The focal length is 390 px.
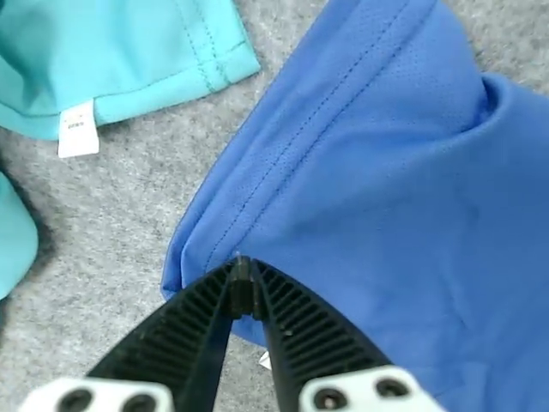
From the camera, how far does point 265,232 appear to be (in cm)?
15.1

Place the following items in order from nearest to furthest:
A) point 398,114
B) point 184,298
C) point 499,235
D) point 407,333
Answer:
point 184,298
point 398,114
point 499,235
point 407,333

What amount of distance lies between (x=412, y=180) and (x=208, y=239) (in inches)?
3.12

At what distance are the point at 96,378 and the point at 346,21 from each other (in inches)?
4.77

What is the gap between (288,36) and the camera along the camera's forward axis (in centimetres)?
13.5

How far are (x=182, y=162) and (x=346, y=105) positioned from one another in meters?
0.07

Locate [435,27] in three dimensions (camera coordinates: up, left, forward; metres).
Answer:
(0.056, -0.054, 0.125)

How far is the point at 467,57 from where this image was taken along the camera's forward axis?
0.13m

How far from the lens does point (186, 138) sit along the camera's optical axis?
150mm

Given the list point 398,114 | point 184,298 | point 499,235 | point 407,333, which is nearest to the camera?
point 184,298

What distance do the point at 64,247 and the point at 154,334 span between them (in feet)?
0.32

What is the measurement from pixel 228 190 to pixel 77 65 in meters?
0.07

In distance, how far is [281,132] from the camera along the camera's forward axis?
0.14m

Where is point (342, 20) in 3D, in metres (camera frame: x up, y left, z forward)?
(0.059, -0.025, 0.127)

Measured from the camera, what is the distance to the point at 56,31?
0.432ft

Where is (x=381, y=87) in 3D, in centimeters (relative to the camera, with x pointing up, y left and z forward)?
(3.8, -3.8, 13.0)

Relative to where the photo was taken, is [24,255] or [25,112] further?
[24,255]

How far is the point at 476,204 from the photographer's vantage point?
0.486 ft

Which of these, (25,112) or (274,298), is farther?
(25,112)

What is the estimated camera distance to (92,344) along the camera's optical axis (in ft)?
0.63

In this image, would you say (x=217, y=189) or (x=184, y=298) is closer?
(x=184, y=298)

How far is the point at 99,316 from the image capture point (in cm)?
18.5

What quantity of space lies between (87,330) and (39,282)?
0.03 metres
